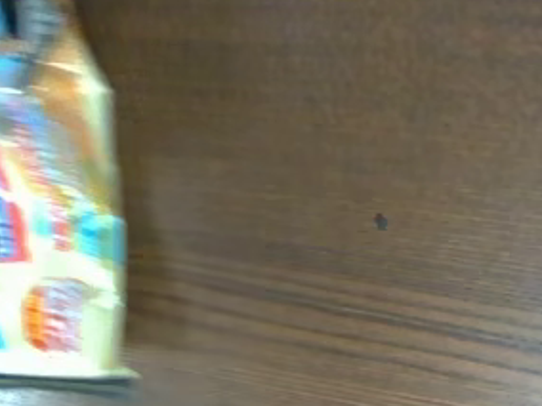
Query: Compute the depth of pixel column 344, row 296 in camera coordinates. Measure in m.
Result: 0.280 meters
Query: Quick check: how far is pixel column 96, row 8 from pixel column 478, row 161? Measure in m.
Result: 0.183 meters
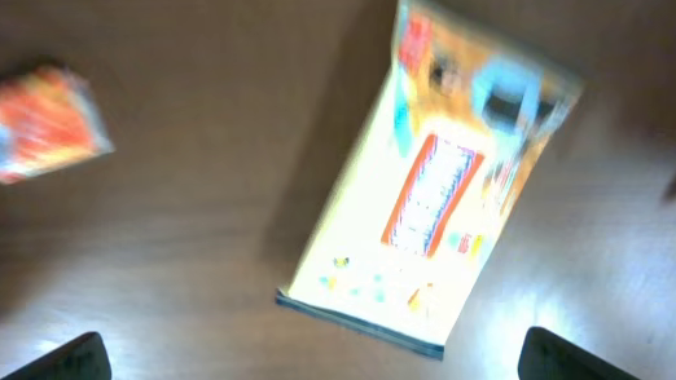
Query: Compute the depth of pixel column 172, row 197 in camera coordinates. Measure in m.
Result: 0.302 meters
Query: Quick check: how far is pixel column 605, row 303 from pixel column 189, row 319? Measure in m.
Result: 0.332 meters
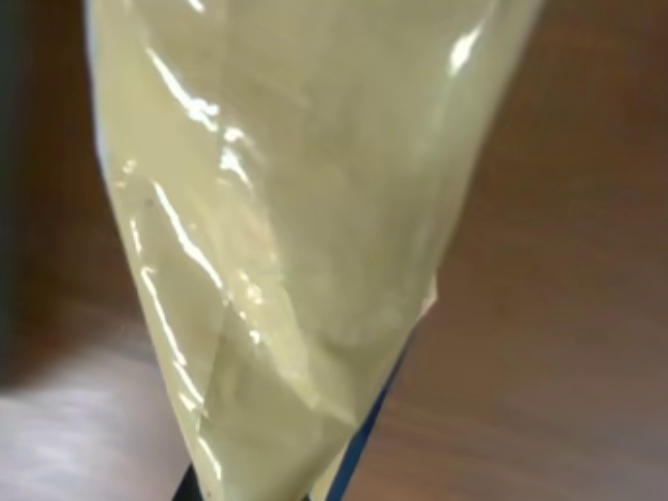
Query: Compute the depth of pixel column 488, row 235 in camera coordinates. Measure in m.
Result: 0.253 meters
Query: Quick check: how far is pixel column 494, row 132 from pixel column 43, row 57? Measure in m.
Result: 0.210 meters
